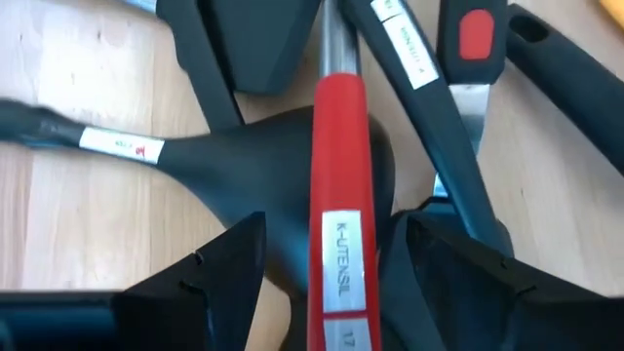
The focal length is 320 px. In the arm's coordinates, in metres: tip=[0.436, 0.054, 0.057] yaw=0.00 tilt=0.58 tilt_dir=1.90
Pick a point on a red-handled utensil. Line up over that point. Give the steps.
Red-handled utensil: pixel (336, 175)
Going straight down, the gripper lands at: (341, 227)
Gap right in the image ~ 0.000 m
Gap up in the image ~ 0.017 m
Image right, in the arm's axes = (cos(yaw), sin(yaw)) = (cos(0.00), sin(0.00)) = (1.000, 0.000)
Image up, in the arm's axes = (-sin(yaw), cos(yaw)) = (0.000, 1.000)
Move = gap right * image right + gap up * image up = 0.000 * (1.000, 0.000) + 0.017 * (0.000, 1.000) = (0.000, 0.017) m
Target = tip + move = (0.436, 0.054) + (0.000, 0.017) = (0.436, 0.071) m
Length of the move = sqrt(0.000**2 + 0.017**2) = 0.017 m
Lined up before the move (within 0.02 m)? 0.017 < 0.02, so yes
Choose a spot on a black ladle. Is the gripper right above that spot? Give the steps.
Black ladle: pixel (264, 157)
Going straight down, the gripper lands at: (341, 227)
Gap right in the image ~ -0.035 m
Gap up in the image ~ 0.030 m
Image right, in the arm's axes = (cos(yaw), sin(yaw)) = (cos(0.00), sin(0.00)) = (1.000, 0.000)
Image up, in the arm's axes = (-sin(yaw), cos(yaw)) = (0.000, 1.000)
Move = gap right * image right + gap up * image up = -0.035 * (1.000, 0.000) + 0.030 * (0.000, 1.000) = (-0.035, 0.030) m
Target = tip + move = (0.436, 0.054) + (-0.035, 0.030) = (0.401, 0.084) m
Length of the move = sqrt((-0.035)**2 + 0.030**2) = 0.046 m
Lined up (within 0.02 m)? 0.046 >= 0.02, so no
